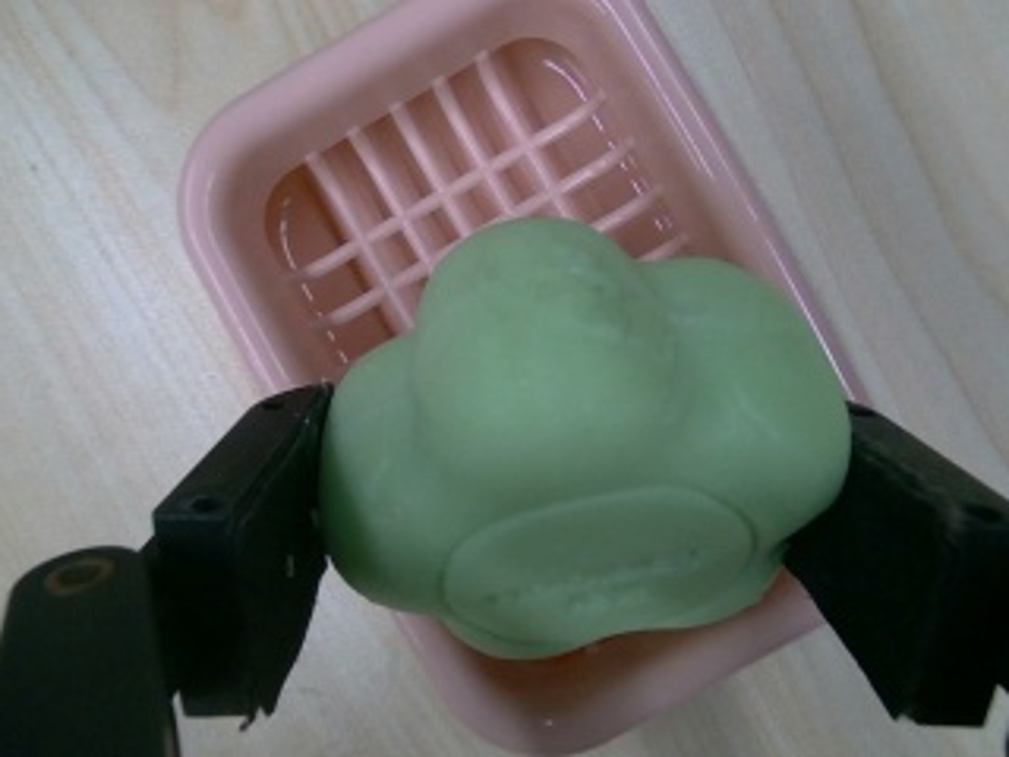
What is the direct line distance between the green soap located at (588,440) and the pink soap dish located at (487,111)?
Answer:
3.3 in
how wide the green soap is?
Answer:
2.2 in
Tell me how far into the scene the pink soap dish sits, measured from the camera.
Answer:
5.0 in
